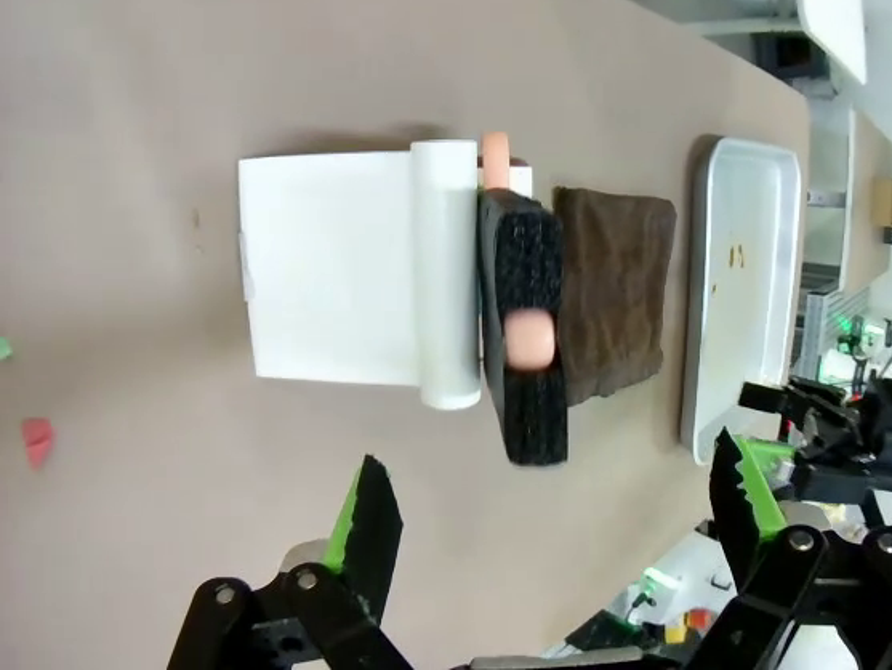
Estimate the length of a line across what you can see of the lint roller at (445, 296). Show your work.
Real span ~ 10.8 cm
Edge pixels: (443, 141), (448, 409)
Span in the image = sqrt((448 - 443)**2 + (409 - 141)**2) = 268 px
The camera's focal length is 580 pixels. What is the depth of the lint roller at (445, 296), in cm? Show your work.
Depth = focal length * real span / span in the image = 580 * 10.8 / 268 = 23.4 cm
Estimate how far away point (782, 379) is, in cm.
85.8
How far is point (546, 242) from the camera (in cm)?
16.7
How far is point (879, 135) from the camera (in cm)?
207.1
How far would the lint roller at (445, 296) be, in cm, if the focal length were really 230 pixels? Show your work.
Depth = focal length * real span / span in the image = 230 * 10.8 / 268 = 9.3 cm
